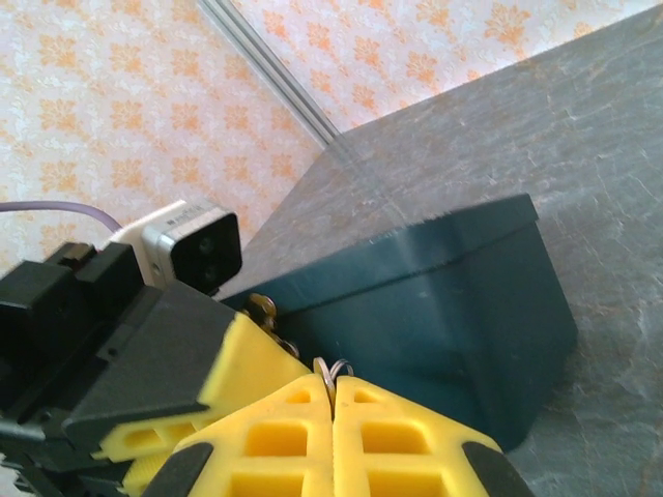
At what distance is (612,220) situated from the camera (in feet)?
0.78

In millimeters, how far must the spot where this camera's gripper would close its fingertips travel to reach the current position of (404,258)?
48

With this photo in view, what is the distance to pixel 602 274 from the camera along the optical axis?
0.721ft

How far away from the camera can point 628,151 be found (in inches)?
10.50

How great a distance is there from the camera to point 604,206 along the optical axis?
0.818 ft

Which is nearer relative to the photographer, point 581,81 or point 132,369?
point 132,369

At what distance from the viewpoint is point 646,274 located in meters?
0.20

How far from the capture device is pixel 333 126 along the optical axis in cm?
83.3

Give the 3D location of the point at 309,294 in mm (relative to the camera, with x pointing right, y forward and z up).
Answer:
(-10, 152, -19)

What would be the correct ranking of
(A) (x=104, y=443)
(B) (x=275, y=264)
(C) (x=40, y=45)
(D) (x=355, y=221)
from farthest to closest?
(C) (x=40, y=45)
(B) (x=275, y=264)
(D) (x=355, y=221)
(A) (x=104, y=443)

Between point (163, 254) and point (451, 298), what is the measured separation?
12.9 cm

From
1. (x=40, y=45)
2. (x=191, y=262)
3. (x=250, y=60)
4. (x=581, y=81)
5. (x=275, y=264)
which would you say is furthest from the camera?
(x=250, y=60)

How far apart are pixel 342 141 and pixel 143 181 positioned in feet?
1.16

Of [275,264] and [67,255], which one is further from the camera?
[275,264]

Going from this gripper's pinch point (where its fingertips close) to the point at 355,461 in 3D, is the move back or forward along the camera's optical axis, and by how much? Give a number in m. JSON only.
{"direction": "back", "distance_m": 0.033}

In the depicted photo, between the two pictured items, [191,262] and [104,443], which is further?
[191,262]

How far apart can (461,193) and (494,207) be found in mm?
224

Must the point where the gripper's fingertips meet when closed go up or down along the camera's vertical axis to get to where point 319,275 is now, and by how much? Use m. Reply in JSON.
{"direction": "up", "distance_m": 0.024}

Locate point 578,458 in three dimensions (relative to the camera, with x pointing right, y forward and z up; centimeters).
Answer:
(10.3, 17.0, -9.0)

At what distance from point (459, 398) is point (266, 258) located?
1.607ft

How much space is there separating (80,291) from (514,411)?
0.490 feet

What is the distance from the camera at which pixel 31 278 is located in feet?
0.41

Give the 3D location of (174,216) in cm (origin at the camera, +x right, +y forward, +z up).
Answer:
(-7.8, 19.6, 1.4)

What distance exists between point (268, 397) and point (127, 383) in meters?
0.07

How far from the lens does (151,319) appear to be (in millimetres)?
142

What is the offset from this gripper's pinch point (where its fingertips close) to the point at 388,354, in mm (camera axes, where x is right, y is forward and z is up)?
(18, 46, -2)

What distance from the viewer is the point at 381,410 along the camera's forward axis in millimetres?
74
